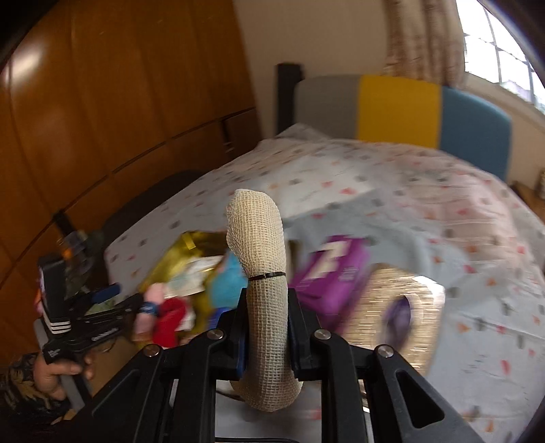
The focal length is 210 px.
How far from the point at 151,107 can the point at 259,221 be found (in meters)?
1.195

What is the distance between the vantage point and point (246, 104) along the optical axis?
1324 mm

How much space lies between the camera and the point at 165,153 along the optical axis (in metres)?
1.023

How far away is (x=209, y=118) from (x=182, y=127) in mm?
206

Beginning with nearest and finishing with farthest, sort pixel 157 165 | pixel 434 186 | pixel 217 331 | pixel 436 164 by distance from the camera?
pixel 217 331 < pixel 434 186 < pixel 436 164 < pixel 157 165

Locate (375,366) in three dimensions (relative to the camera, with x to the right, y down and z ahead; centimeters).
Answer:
(4.1, 4.8, 6.1)

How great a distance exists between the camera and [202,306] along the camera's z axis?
33.4 centimetres

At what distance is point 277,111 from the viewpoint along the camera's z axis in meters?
1.129

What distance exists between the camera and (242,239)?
9.7cm

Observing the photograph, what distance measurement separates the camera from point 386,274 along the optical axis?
0.233 m

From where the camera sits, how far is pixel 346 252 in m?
0.227

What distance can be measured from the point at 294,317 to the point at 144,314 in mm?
334

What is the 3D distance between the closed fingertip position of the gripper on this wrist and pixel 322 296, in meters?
0.084

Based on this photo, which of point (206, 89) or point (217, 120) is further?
point (217, 120)

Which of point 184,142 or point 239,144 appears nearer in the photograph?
point 184,142

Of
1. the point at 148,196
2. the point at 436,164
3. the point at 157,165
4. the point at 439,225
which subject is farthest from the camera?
the point at 157,165

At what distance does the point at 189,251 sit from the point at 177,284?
0.146 meters

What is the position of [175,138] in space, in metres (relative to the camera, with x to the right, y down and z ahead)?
(-0.537, -0.576, 1.035)

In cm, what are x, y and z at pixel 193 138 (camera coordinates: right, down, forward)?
(-45.5, -60.9, 112.3)

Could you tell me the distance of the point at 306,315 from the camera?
0.092 meters

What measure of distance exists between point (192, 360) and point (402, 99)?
1.022 meters

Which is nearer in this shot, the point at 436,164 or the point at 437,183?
the point at 437,183

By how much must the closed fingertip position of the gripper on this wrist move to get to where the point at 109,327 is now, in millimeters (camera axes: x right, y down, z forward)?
(-178, 65, 40)

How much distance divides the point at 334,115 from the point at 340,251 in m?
0.905

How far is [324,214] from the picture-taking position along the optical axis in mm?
497

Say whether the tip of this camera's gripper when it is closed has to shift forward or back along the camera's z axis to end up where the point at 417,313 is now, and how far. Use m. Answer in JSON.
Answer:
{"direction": "forward", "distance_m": 0.054}

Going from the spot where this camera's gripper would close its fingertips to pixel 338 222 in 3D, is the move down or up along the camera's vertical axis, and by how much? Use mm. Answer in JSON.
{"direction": "up", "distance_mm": 73}
